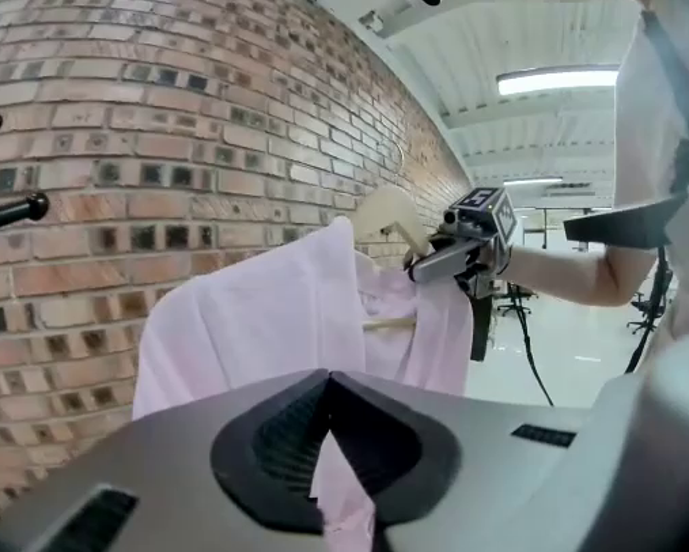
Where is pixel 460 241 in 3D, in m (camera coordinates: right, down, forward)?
(0.163, -0.047, 0.268)

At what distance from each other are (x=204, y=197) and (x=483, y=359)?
10.702 ft

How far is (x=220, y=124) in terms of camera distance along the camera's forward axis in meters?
0.358

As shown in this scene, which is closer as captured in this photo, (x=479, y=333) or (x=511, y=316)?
(x=479, y=333)

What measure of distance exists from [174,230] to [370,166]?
78.2cm

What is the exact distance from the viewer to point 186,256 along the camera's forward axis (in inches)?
13.78

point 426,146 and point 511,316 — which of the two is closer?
point 426,146

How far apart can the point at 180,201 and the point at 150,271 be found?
15.1 cm

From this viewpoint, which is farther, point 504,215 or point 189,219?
point 189,219

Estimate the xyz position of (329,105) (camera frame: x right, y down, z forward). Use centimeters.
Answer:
(-4.6, -62.6, 61.4)

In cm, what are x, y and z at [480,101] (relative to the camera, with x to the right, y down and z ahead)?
(170.2, -209.1, 177.3)

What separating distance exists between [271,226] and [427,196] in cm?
133.8

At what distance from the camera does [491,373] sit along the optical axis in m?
2.246

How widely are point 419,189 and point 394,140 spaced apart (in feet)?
1.338

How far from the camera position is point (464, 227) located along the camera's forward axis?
0.272 metres

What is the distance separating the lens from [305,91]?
1.723 feet

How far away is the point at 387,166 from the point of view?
3.131 ft

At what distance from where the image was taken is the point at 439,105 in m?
2.001

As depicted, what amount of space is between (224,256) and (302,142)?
0.414 metres

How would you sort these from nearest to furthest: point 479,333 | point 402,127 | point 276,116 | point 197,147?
point 197,147, point 276,116, point 402,127, point 479,333

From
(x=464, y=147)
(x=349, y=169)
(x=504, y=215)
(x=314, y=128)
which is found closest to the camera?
(x=504, y=215)

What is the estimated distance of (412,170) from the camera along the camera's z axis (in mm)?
1211

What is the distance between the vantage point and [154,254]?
0.985 ft
